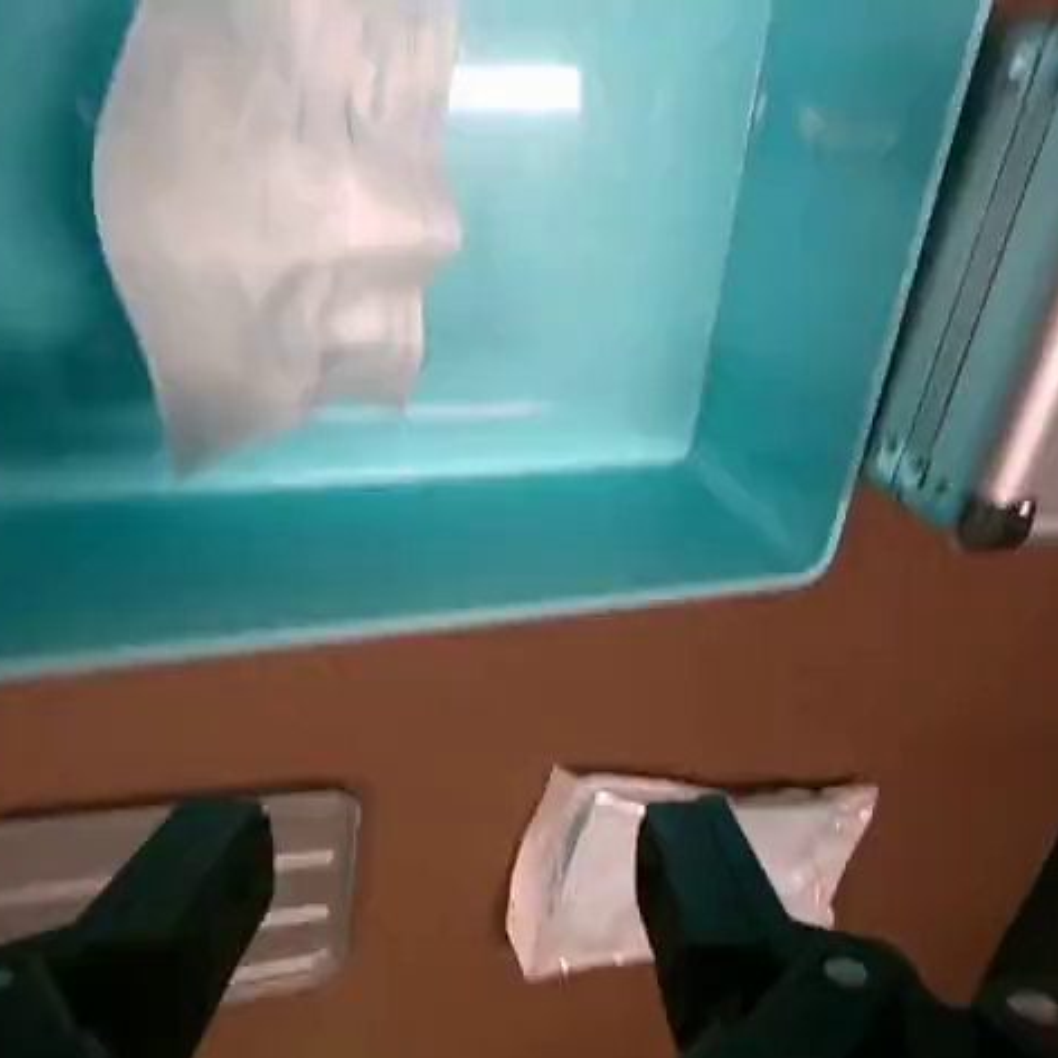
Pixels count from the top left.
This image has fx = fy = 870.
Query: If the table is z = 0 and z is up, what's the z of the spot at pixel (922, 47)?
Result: ~85 mm.
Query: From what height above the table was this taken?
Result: ~336 mm.
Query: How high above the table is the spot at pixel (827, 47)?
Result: ~39 mm.
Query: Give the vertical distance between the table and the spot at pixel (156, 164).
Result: ~59 mm.
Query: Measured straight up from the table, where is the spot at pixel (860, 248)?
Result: ~79 mm.
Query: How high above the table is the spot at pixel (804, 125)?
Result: ~35 mm.
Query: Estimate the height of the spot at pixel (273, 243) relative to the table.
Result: ~40 mm.
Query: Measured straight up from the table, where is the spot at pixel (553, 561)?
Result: ~73 mm.
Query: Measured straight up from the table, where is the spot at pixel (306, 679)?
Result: ~0 mm.
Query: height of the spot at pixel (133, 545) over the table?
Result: ~36 mm.
